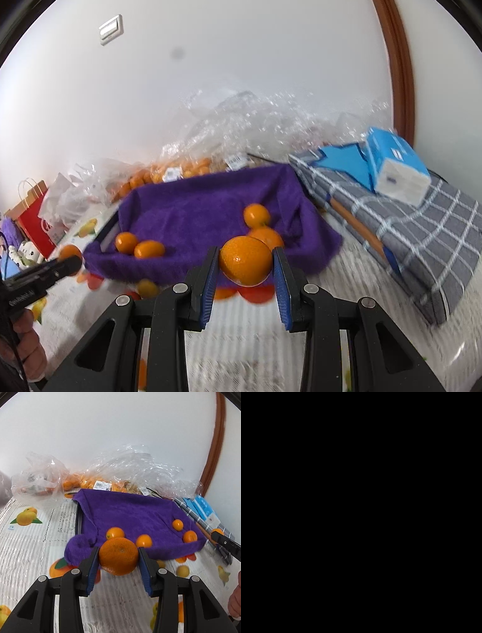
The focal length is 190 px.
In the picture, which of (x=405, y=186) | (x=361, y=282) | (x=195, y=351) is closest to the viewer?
(x=195, y=351)

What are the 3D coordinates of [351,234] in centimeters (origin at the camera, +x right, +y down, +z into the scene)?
(13.7, 4.8, 20.9)

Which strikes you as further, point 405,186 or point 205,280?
point 405,186

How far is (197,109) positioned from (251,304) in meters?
0.458

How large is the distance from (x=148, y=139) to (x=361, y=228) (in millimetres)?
553

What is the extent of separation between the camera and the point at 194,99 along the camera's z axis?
451mm

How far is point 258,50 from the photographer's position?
382 mm

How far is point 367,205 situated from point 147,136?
0.553m

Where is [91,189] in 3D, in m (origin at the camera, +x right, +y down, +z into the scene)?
(-0.347, -0.017, 0.348)

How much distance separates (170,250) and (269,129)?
0.339 metres

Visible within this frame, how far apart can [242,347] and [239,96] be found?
0.490 meters

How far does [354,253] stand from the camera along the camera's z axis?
187 mm

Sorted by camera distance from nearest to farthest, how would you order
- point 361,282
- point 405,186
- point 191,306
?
1. point 191,306
2. point 361,282
3. point 405,186

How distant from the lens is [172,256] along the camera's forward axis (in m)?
0.234

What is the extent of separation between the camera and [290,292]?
0.072 metres

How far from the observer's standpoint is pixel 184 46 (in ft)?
1.236

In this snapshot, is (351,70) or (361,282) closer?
(361,282)

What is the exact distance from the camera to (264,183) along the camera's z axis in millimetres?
324

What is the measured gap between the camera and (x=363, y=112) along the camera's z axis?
41.6 cm

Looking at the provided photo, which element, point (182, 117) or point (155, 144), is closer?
point (182, 117)

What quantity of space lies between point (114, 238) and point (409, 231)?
427 mm

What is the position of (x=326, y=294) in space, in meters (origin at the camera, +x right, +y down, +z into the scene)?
(0.036, 0.041, 0.067)

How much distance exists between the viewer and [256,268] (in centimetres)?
10.1
